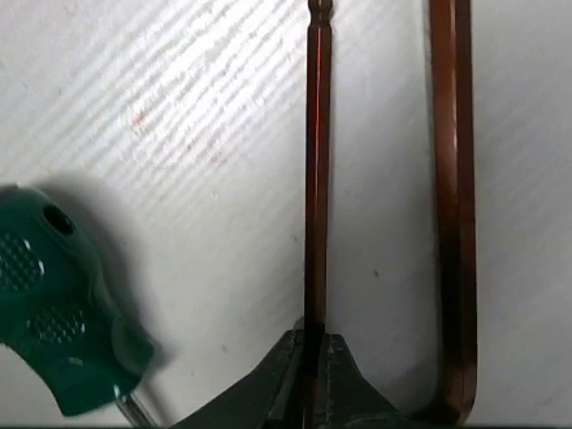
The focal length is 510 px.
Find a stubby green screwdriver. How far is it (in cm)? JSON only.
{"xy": [13, 265], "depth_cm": 11.3}
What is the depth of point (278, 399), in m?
0.09
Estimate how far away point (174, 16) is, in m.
0.12
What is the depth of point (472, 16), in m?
0.12
